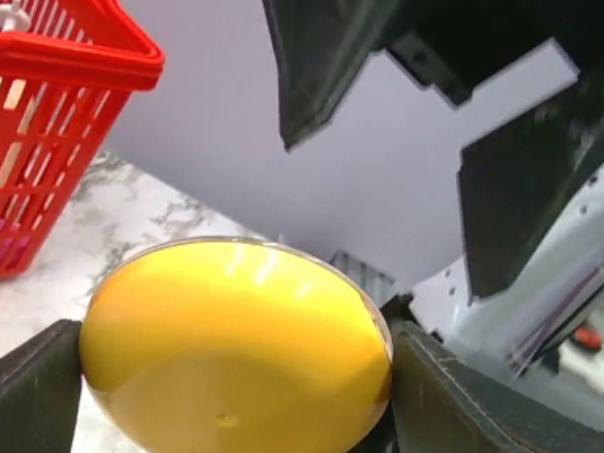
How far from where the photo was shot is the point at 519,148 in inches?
9.21

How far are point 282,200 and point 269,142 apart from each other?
0.08 m

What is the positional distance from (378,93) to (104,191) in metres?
0.34

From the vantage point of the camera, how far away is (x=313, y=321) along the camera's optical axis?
121 millimetres

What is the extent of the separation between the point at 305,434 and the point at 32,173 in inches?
14.92

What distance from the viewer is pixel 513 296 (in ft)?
1.60

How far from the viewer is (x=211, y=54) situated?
748 millimetres

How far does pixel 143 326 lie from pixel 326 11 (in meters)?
0.10

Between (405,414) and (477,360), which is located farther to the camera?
(477,360)

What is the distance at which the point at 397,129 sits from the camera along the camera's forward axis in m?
0.77

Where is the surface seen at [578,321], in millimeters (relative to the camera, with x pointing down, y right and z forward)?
(126, 362, 824)

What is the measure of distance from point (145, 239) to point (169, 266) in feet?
1.87

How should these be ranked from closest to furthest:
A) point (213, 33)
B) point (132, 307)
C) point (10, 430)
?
1. point (10, 430)
2. point (132, 307)
3. point (213, 33)

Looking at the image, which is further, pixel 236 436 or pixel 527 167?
pixel 527 167

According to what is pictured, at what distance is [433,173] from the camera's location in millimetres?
792

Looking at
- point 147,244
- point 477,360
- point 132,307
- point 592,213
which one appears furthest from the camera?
point 477,360

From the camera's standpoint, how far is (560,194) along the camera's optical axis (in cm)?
21.1

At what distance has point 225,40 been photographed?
73.9cm

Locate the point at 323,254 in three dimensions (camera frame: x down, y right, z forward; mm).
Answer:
(39, 29, 866)

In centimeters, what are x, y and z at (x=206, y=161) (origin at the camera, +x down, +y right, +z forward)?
(-8.6, -12.7, 81.5)

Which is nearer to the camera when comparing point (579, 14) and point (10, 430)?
point (10, 430)

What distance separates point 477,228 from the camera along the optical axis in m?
0.23

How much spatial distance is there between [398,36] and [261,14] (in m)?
0.53
